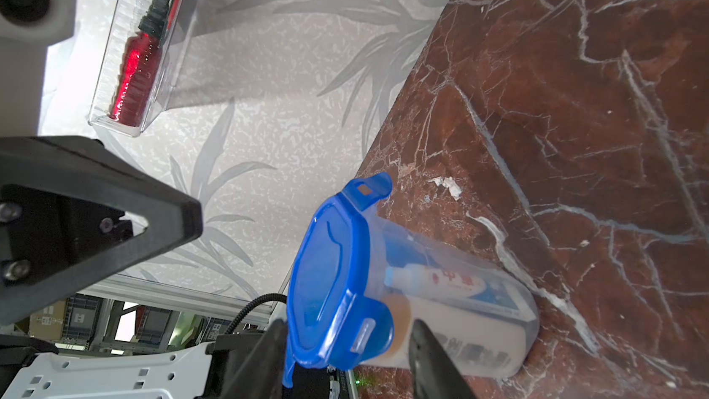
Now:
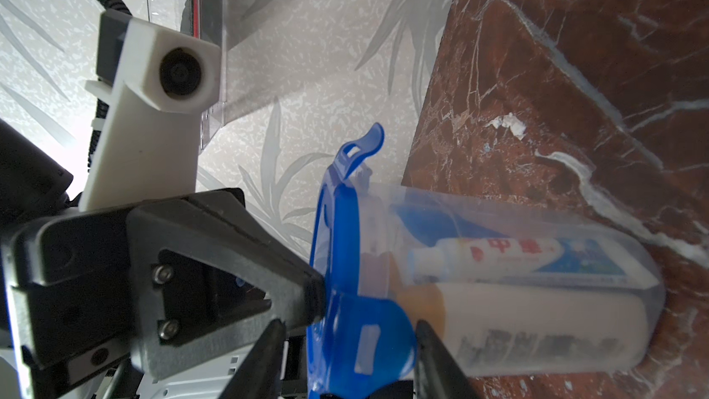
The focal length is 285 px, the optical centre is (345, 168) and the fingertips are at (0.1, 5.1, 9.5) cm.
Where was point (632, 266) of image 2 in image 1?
[523, 306]
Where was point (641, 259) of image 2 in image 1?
[529, 302]
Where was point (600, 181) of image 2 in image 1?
[510, 246]
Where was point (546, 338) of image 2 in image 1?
[467, 346]
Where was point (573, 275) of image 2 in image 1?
[490, 304]
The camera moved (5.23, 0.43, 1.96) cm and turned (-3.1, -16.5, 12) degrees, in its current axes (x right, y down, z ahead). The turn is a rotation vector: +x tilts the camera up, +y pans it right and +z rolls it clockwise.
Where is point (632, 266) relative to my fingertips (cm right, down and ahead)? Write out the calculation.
Match in image 1: (523, 306)
Lens distortion: small
Corrected for the turn = (523, 306) rotated by (3.1, 16.5, -12) degrees = (693, 264)
Disparity in x = 693 - 632 = 61 px
Pixels from centre = 693 - 345 = 348 px
Depth = (focal length * move right - pixels from centre * move ahead) / disparity = (285 * 5.23 - 348 * 1.96) / 61 = (1490.55 - 682.08) / 61 = 808.47 / 61 = 13.3 cm
Right of the camera ~ 13.5 cm
Down from the camera ~ 4.3 cm
Offset = (right, down, depth) - fingertips = (13.5, 4.3, 13.3) - (0.1, 5.1, 9.5) = (13.4, -0.8, 3.8) cm
If I closed now, would that point be between the fingertips? no
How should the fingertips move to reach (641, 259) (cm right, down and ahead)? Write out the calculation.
Match in image 1: (529, 302)
Lens distortion: small
Corrected for the turn = (529, 302) rotated by (3.1, 16.5, -12) degrees = (702, 259)
Disparity in x = 702 - 641 = 61 px
Pixels from centre = 702 - 345 = 357 px
Depth = (focal length * move right - pixels from centre * move ahead) / disparity = (285 * 5.23 - 357 * 1.96) / 61 = (1490.55 - 699.72) / 61 = 790.83 / 61 = 13.0 cm
Right of the camera ~ 13.6 cm
Down from the camera ~ 3.9 cm
Offset = (right, down, depth) - fingertips = (13.6, 3.9, 13.0) - (0.1, 5.1, 9.5) = (13.5, -1.2, 3.5) cm
If I closed now, would that point be between the fingertips? no
